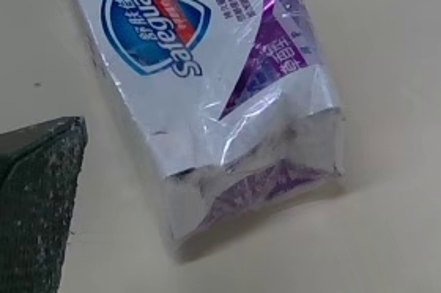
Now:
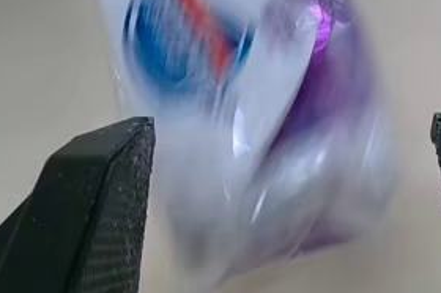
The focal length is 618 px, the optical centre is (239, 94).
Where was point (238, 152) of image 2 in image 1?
[213, 114]
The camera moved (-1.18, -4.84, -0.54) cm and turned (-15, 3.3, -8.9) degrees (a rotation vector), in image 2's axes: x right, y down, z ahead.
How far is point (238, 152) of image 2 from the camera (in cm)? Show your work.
Same point in image 1: (213, 114)
Lens distortion: small
With the camera's turn undone = (213, 114) rotated by (15, -3.3, 8.9) degrees = (186, -57)
Shift in y = -57 - 152 = -209 px
Pixels from centre = -57 - 94 = -151 px
Depth = (focal length * move down - pixels from centre * move ahead) / shift = (618 * (-4.84) - (-151) * (-0.54)) / (-209) = (-2991.12 - 81.54) / (-209) = -3072.66 / (-209) = 14.7 cm
